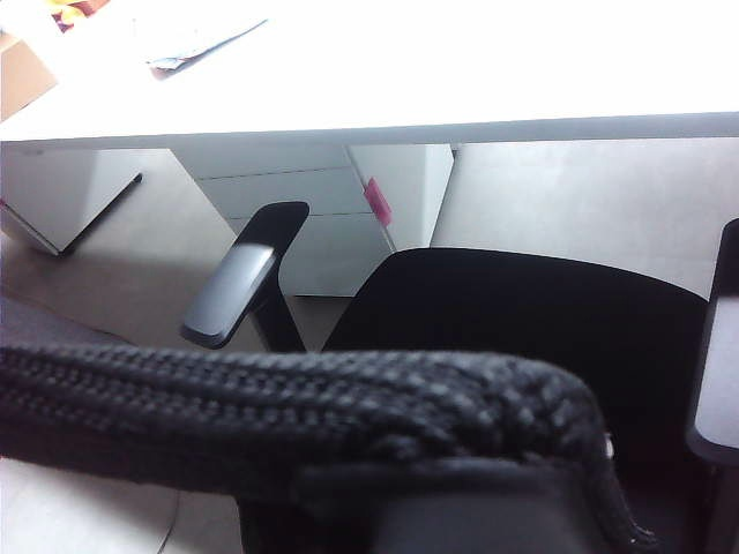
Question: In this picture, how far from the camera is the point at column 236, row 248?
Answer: 71.2 centimeters

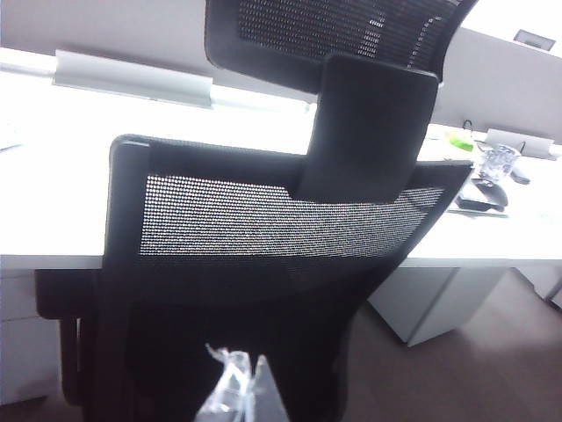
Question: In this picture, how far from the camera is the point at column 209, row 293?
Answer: 51.2 centimeters

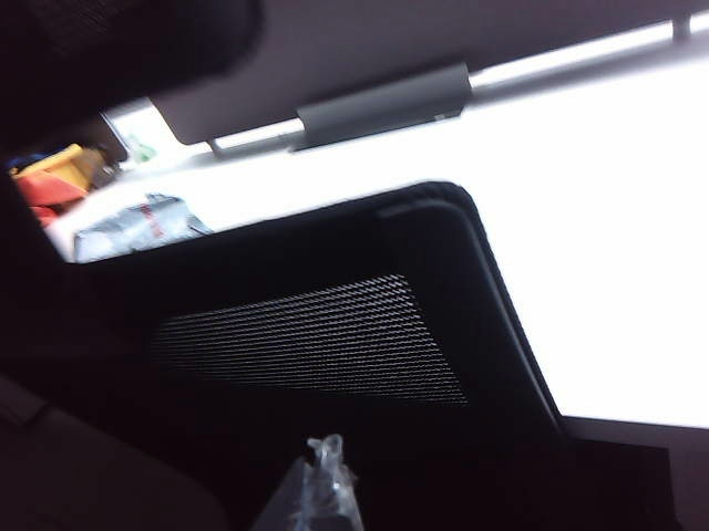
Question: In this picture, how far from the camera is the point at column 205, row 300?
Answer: 24.1 centimeters

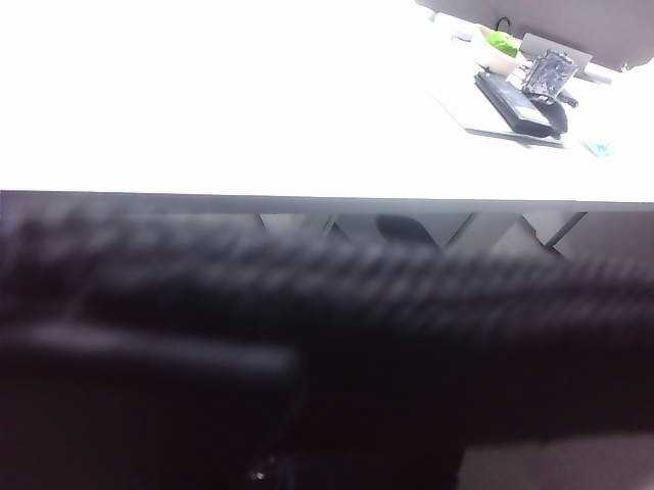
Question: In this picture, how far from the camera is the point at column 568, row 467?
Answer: 121.8 centimeters

